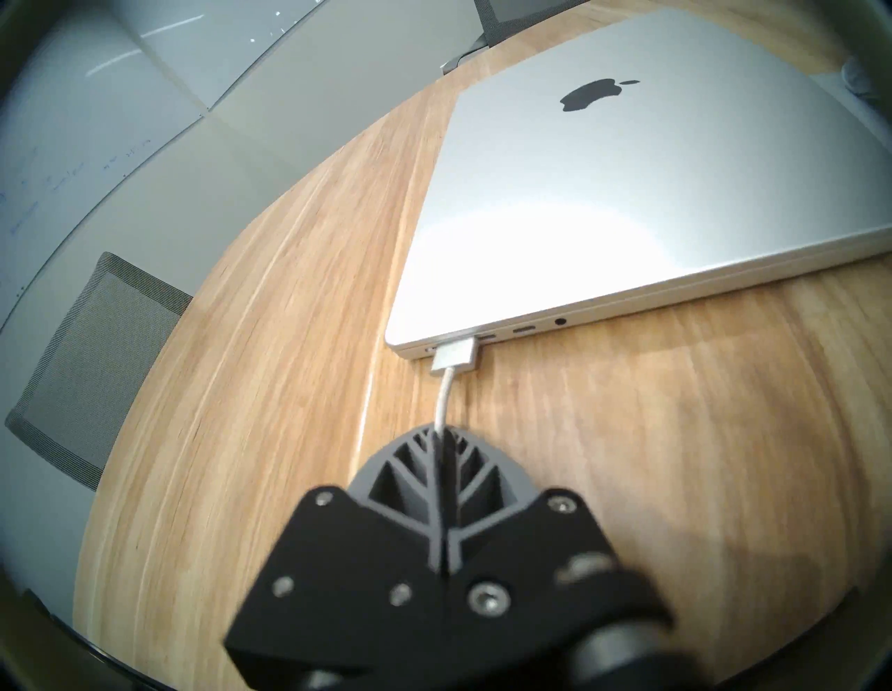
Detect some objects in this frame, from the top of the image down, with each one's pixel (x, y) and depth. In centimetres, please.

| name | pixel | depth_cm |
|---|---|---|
| gray mesh chair | [500, 20] | 94.5 |
| silver laptop | [662, 157] | 12.0 |

